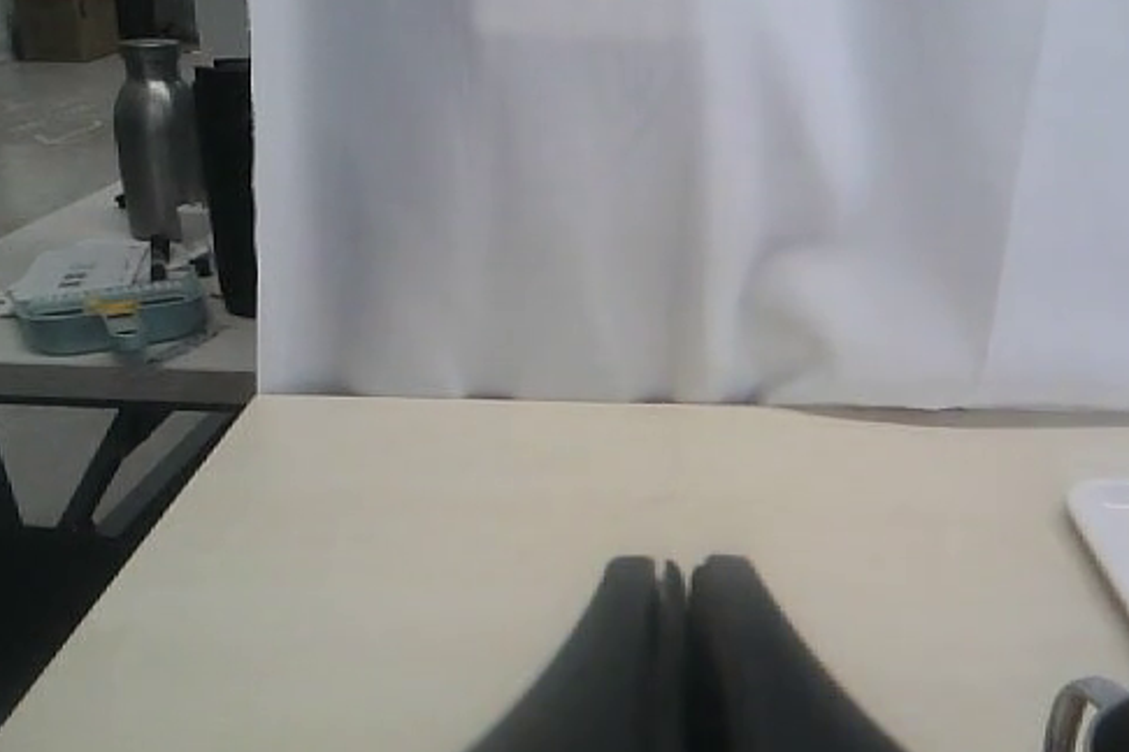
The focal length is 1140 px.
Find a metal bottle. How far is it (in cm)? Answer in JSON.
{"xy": [154, 103], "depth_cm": 99.7}
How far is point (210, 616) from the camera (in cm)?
49.8
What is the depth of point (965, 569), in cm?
54.5
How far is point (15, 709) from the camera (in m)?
0.45
